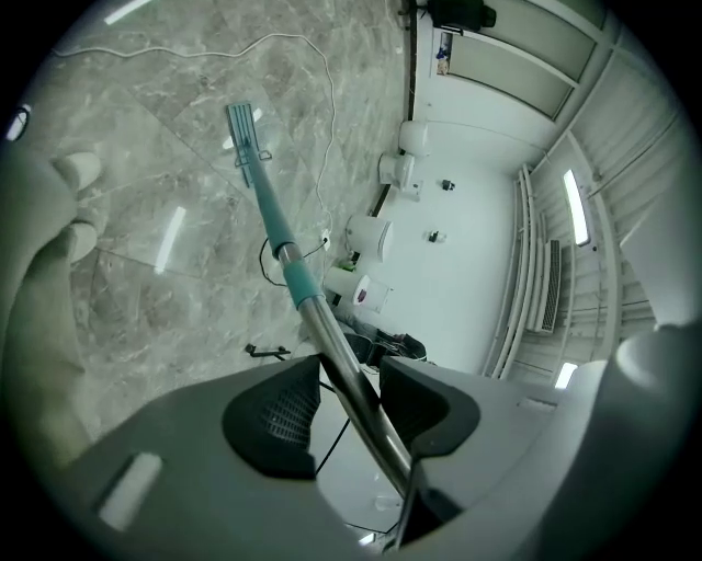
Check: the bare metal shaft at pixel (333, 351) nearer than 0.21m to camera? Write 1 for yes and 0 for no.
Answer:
1
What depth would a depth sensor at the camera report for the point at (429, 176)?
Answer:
2.64m.
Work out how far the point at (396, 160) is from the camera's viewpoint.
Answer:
1.93m.
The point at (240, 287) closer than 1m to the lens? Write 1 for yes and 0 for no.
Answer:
1
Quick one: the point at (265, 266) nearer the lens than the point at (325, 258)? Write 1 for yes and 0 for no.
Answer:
1
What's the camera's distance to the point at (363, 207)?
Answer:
2.15m.
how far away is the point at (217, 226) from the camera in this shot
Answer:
0.55m.
